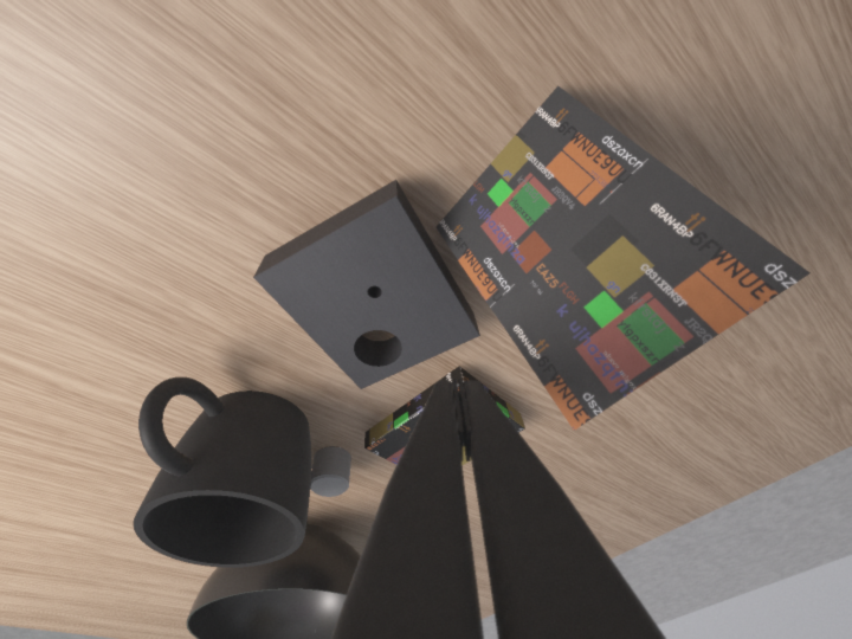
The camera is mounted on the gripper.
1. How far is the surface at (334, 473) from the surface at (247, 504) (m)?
0.060
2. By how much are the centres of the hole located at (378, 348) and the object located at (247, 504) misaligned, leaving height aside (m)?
0.124
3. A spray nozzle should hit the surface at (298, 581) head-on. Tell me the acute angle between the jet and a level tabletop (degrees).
3
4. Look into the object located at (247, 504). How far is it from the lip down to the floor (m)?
0.070
